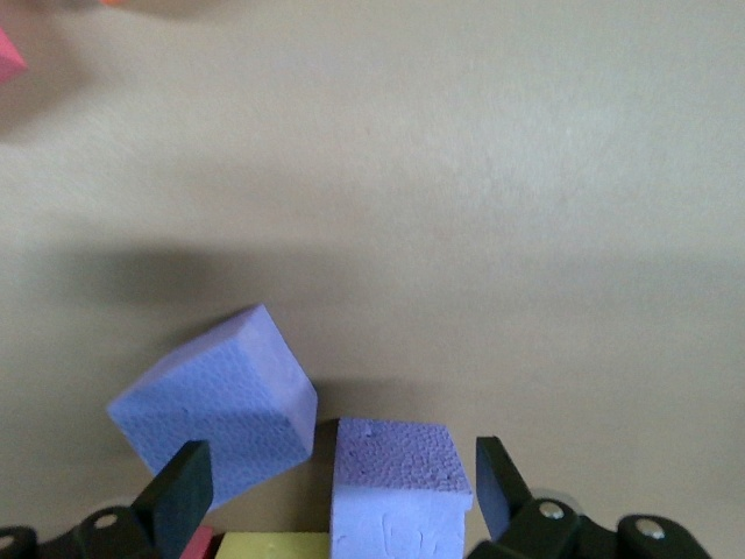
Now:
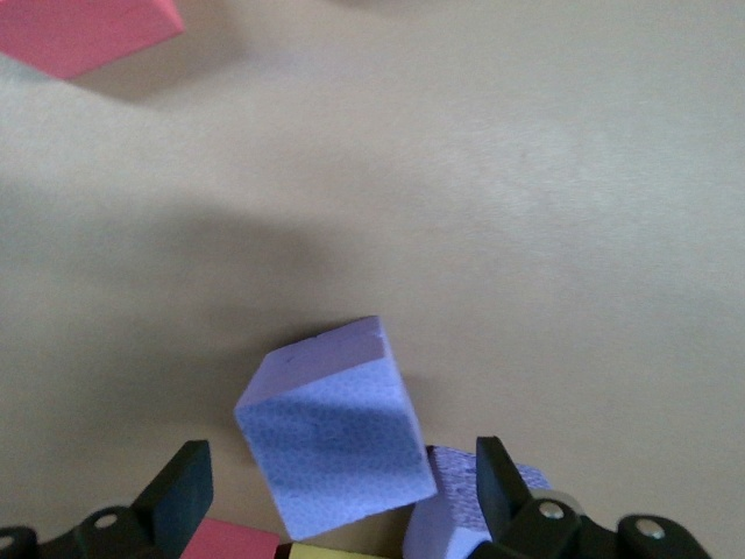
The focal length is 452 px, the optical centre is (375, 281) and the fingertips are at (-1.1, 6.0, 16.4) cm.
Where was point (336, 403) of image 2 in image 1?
[198, 386]
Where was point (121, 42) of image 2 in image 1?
out of view
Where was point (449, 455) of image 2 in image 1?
[353, 425]
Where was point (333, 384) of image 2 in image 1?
[191, 369]
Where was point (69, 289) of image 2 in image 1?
out of view
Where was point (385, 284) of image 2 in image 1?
[265, 272]
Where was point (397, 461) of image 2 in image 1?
[265, 431]
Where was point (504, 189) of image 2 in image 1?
[357, 165]
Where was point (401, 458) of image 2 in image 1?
[268, 427]
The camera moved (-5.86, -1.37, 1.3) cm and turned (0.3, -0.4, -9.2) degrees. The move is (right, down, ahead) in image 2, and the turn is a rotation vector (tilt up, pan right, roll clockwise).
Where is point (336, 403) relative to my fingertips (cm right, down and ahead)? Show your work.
In image 1: (198, 386)
Lens distortion: small
Corrected for the turn = (198, 386) rotated by (-0.3, 0.4, 9.2) degrees = (187, 359)
Shift in x = 187 − 336 = -149 px
Pixels from centre = 187 − 375 = -188 px
Depth = (focal length × move right − pixels from centre × move ahead) / shift = (452 × (-5.86) − (-188) × 1.3) / (-149) = (-2648.72 − (-244.4)) / (-149) = -2404.32 / (-149) = 16.1 cm
Right of the camera = (x − centre x) × depth / focal length = (336 − 375) × 16.1 / 452 = -1.4 cm
Down from the camera = (y − centre y) × depth / focal length = (403 − 281) × 16.1 / 452 = 4.3 cm
From the fingertips = (right, down, depth) − fingertips = (-1.4, 4.3, 16.1) − (-1.1, 6.0, 16.4) = (-0.3, -1.7, -0.3) cm
Is that point where the fingertips would close? maybe
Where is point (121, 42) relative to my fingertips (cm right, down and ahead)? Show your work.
In image 1: out of view, so can't triangulate
Depth by eye ≈ 18.6 cm
Right of the camera ≈ -10.6 cm
Down from the camera ≈ -10.0 cm
From the fingertips = (right, down, depth) − fingertips = (-10.6, -10.0, 18.6) − (-1.1, 6.0, 16.4) = (-9.5, -16.0, 2.2) cm
Is that point where the fingertips would close? no
